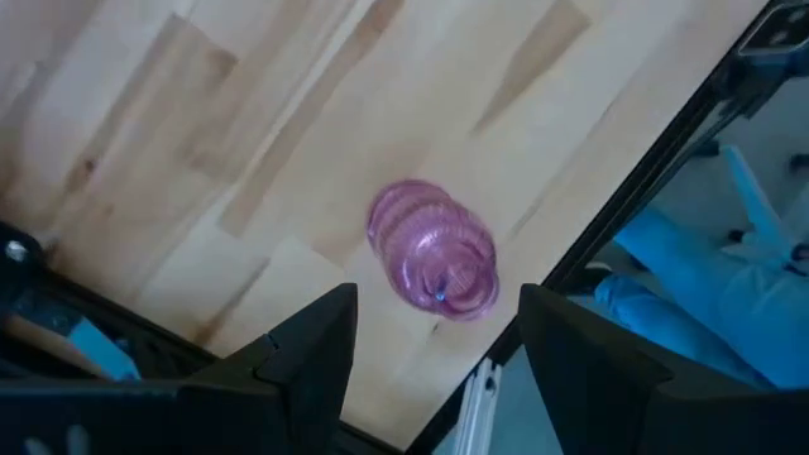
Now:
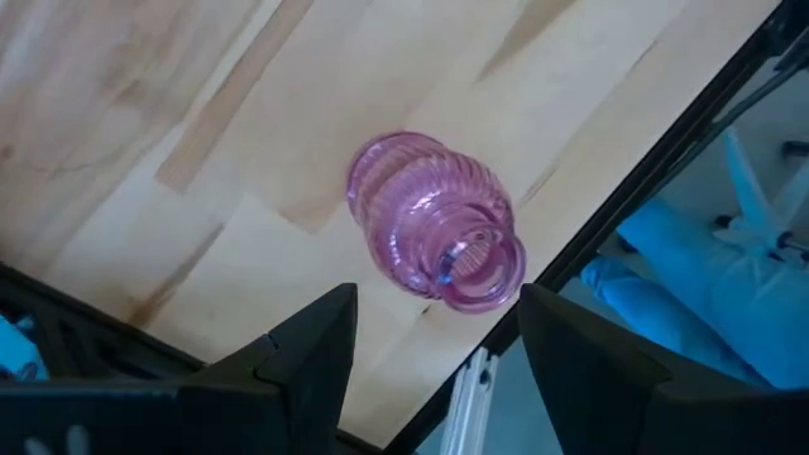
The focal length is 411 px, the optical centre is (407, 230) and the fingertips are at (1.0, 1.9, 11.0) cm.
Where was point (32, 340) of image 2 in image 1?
[130, 357]
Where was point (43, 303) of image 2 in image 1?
[134, 328]
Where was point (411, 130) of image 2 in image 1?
[418, 178]
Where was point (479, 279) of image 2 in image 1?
[468, 298]
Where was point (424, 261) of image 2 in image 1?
[427, 284]
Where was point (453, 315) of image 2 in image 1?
[455, 328]
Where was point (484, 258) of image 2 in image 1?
[470, 283]
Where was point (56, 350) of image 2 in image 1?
[146, 365]
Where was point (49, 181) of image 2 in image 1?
[139, 230]
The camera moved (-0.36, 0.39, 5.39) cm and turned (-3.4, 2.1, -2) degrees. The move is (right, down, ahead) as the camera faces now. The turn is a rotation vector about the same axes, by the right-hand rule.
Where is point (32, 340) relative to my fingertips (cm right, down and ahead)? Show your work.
Match in image 1: (130, 357)
Lens distortion: small
Without the rotation = (130, 357) rotated by (3.4, -2.1, 2) degrees = (108, 324)
Shift in x = 108 - 32 = 76 px
Pixels from centre = 108 - 407 = -299 px
Depth = (focal length * move right - pixels from centre * move ahead) / shift = (411 * (-0.36) - (-299) * 5.39) / 76 = (-147.96 - (-1611.61)) / 76 = 1463.65 / 76 = 19.3 cm
Right of the camera ~ -17.9 cm
Down from the camera ~ 5.2 cm
From the fingertips = (right, down, depth) - fingertips = (-17.9, 5.2, 19.3) - (1.0, 1.9, 11.0) = (-18.9, 3.3, 8.3) cm
Between the fingers? no
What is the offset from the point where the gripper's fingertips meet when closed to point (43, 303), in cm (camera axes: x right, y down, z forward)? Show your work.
Match in image 1: (134, 328)
Lens distortion: small
Without the rotation = (134, 328) rotated by (3.4, -2.1, 2) degrees = (112, 295)
Shift in x = 112 - 43 = 69 px
Pixels from centre = 112 - 407 = -295 px
Depth = (focal length * move right - pixels from centre * move ahead) / shift = (411 * (-0.36) - (-295) * 5.39) / 69 = (-147.96 - (-1590.05)) / 69 = 1442.09 / 69 = 20.9 cm
Right of the camera ~ -18.8 cm
Down from the camera ~ 3.8 cm
From the fingertips = (right, down, depth) - fingertips = (-18.8, 3.8, 20.9) - (1.0, 1.9, 11.0) = (-19.8, 1.9, 9.9) cm
Between the fingers? no
